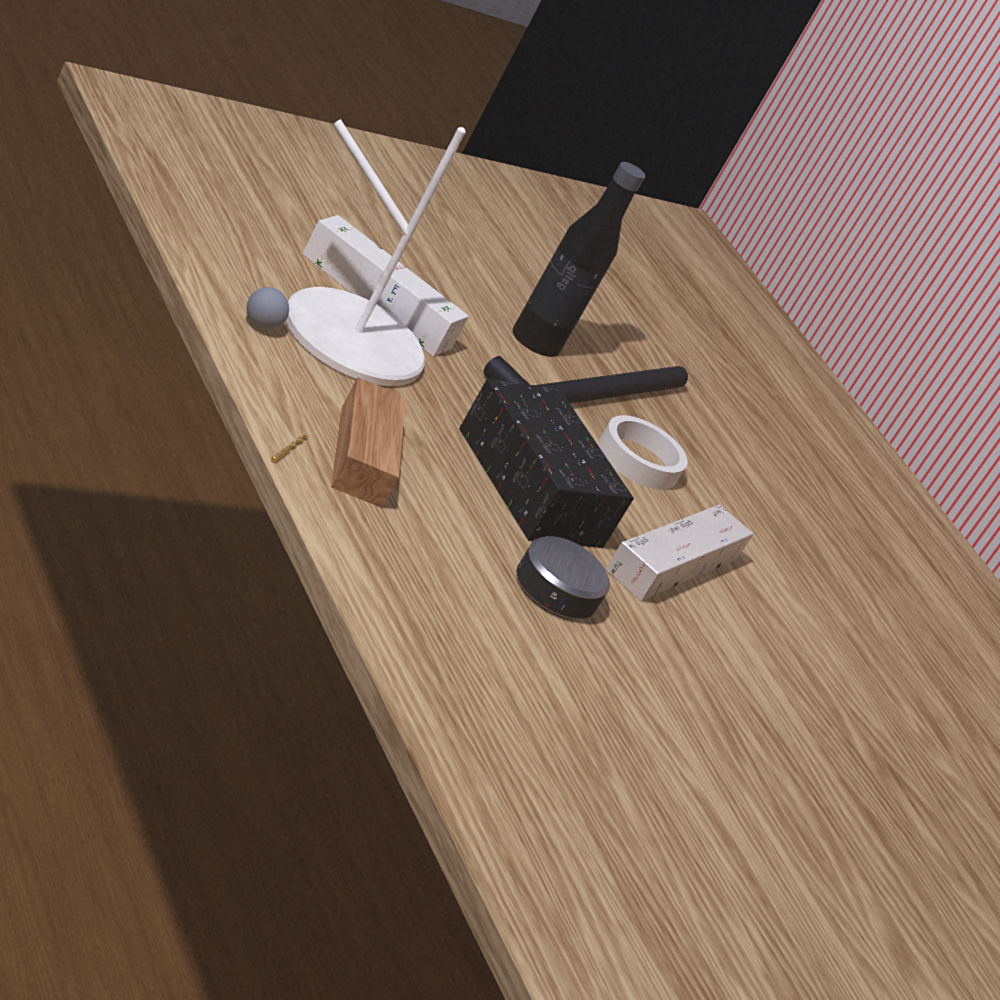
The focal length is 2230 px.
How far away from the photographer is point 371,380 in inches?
88.09

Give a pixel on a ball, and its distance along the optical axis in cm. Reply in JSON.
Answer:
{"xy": [267, 308], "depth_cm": 220.2}

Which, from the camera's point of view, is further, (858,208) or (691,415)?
(858,208)

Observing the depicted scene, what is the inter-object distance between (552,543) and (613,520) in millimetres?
108

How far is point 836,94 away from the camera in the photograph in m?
2.861

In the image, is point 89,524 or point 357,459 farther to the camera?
point 89,524

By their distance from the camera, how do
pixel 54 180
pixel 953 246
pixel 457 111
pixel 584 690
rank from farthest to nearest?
pixel 457 111
pixel 54 180
pixel 953 246
pixel 584 690

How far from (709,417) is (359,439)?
0.602 meters

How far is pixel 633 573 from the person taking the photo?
7.052 feet

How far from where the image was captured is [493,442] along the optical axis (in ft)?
7.228

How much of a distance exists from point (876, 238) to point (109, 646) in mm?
1246

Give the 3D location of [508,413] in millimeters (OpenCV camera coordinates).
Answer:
(8, -85, 2187)

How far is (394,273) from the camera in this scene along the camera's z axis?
2359mm

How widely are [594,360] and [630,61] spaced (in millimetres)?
1831

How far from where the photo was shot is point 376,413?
2124 millimetres

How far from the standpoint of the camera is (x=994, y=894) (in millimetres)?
2030

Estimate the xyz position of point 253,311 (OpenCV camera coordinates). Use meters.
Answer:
(-0.244, -0.187, 2.207)

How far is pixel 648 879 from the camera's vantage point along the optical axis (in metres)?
1.810
